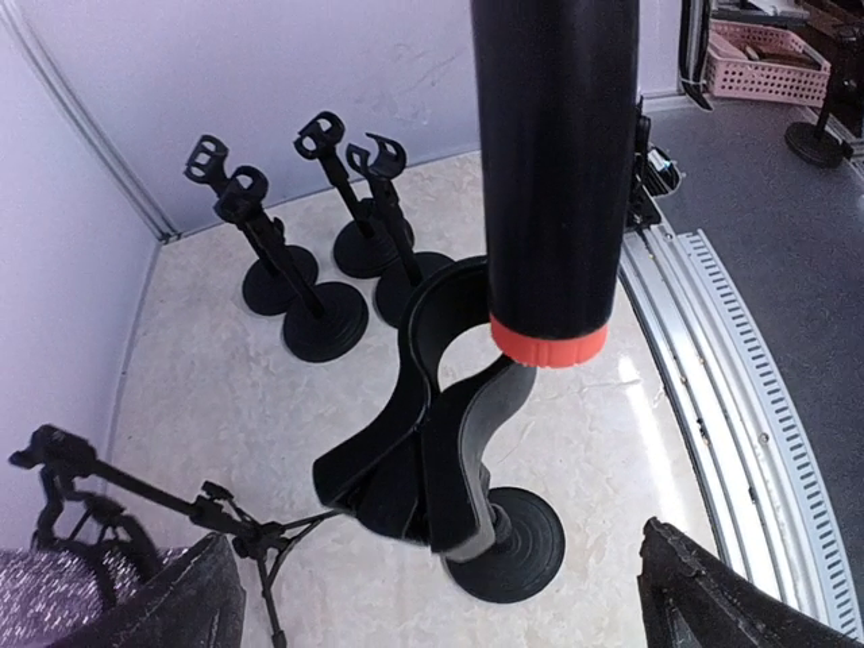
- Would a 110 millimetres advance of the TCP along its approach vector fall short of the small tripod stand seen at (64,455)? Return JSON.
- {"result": false}
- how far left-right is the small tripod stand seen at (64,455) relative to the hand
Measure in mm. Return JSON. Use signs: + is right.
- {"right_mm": -195}
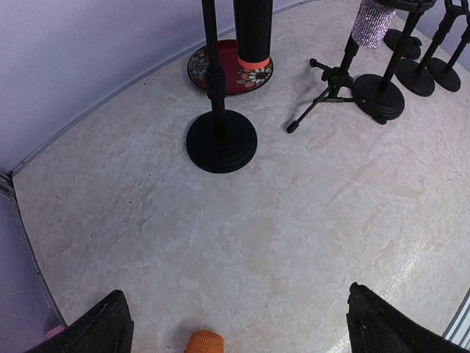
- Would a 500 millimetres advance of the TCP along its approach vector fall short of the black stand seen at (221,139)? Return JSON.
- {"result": false}
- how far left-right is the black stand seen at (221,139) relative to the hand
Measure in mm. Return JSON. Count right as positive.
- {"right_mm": -21}
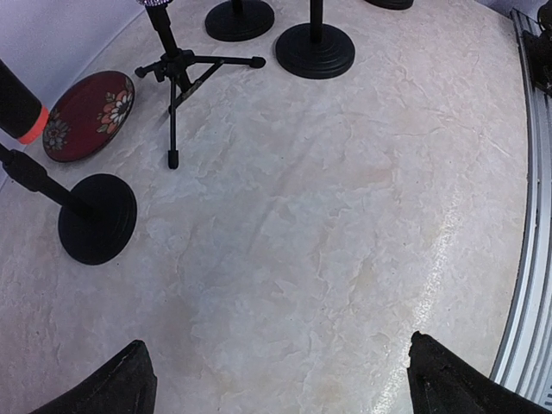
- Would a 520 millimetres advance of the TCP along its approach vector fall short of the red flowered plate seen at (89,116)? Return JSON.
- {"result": false}
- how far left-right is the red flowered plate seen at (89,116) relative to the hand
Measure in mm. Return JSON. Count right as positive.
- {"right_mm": -270}
